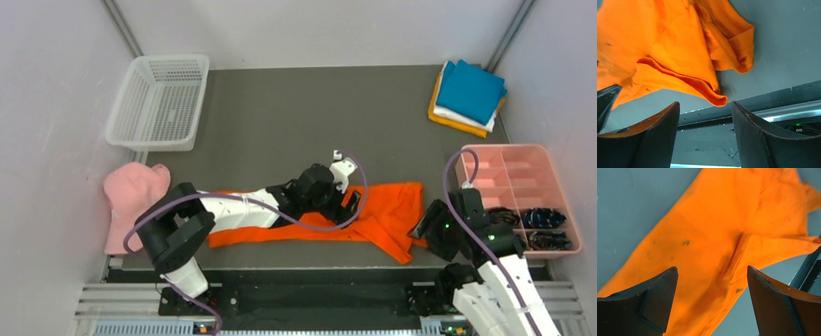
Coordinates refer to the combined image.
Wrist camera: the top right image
Figure out whether the metal rail @ (786, 111) lies left or right of the hand.
Right.
gripper pushed 0.03 m where it points... still short of the metal rail @ (786, 111)?
Nope.
